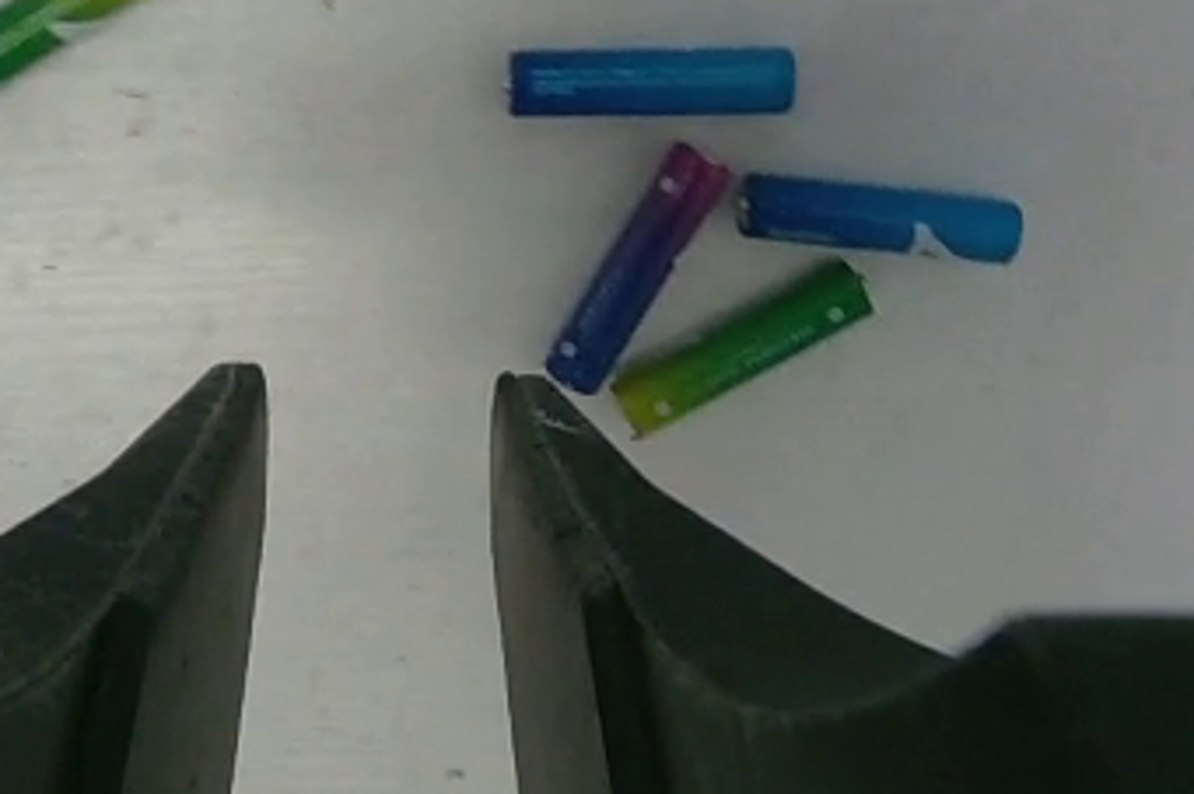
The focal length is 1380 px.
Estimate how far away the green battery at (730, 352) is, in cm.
21.5
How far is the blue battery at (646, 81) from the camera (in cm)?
20.5
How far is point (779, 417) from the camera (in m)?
0.232
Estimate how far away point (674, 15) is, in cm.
21.2
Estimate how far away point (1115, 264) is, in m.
0.223
